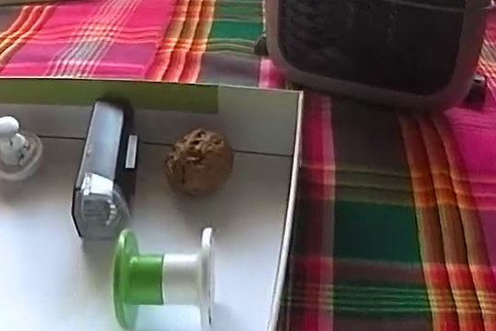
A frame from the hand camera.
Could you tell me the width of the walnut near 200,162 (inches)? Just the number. 1.2
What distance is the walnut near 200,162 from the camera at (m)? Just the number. 0.227
